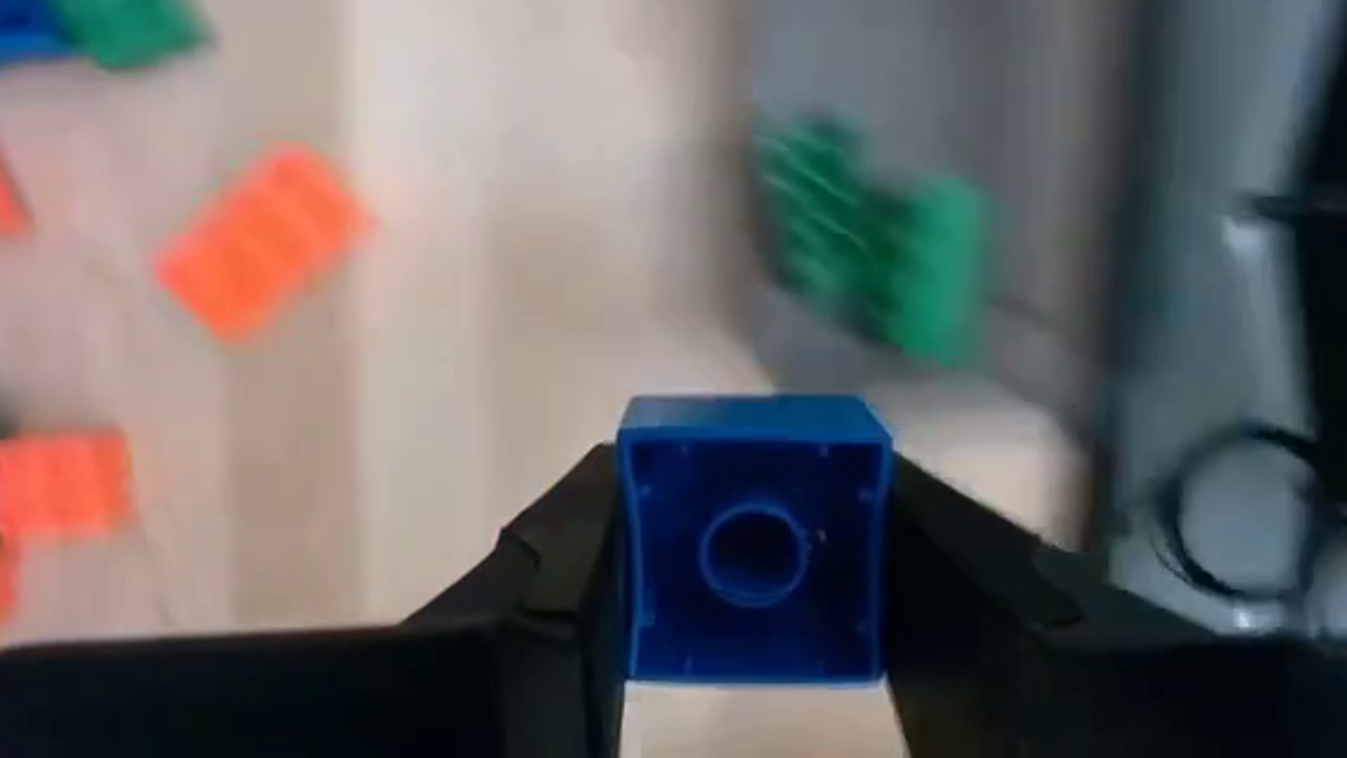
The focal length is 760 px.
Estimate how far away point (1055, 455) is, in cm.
33.0
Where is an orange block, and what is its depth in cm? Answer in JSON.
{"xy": [286, 221], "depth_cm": 25.1}
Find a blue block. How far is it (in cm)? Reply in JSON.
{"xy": [754, 473], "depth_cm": 8.7}
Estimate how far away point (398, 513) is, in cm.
29.1
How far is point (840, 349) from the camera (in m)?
0.304
